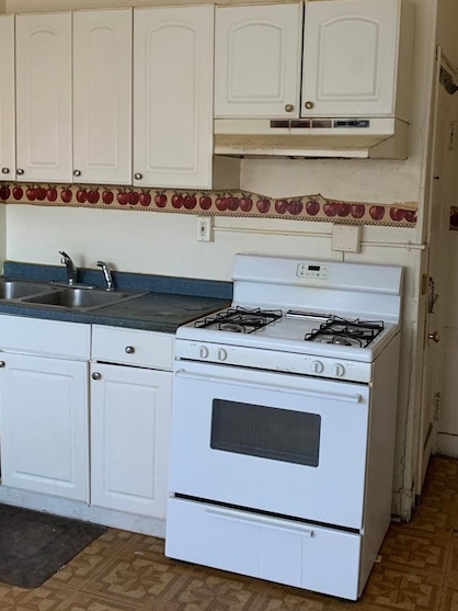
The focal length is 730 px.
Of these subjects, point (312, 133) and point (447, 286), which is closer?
point (312, 133)

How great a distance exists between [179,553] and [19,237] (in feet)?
5.90

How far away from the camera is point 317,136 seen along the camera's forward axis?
9.05ft

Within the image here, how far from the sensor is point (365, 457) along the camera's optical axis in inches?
97.7

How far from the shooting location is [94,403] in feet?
9.75

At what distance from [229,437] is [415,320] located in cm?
93

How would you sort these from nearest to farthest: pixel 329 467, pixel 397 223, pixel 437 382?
pixel 329 467 < pixel 397 223 < pixel 437 382

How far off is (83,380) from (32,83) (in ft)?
4.37

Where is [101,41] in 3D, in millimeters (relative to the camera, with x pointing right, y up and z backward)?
(-541, 1119, -3072)

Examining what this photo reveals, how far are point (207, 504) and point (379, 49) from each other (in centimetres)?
178

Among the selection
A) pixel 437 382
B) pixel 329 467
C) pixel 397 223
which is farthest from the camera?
pixel 437 382

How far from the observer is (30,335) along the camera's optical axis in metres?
3.05

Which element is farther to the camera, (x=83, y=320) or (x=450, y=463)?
(x=450, y=463)

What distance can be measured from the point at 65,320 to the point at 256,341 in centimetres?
84

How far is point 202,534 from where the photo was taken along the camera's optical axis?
9.06 ft

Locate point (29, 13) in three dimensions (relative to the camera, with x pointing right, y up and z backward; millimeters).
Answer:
(-882, 1285, -3208)

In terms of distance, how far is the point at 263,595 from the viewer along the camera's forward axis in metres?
2.64

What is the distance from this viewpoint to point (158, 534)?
300cm

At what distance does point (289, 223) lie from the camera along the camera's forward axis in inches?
125

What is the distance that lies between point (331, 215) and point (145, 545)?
4.99 ft

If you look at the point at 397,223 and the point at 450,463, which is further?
the point at 450,463

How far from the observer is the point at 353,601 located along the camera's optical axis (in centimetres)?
258

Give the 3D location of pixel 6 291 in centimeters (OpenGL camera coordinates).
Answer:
(-107, 7, -362)
